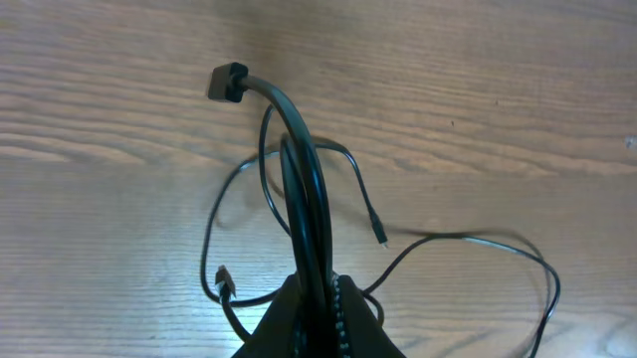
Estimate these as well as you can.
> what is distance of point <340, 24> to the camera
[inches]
12.9 in from the camera.
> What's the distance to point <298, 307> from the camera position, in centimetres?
Roughly 7.7 cm.
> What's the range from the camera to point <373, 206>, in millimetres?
Its depth is about 335 mm.
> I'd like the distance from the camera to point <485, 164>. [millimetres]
It's 360 mm away.
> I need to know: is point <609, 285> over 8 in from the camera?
yes
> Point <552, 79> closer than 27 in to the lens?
yes
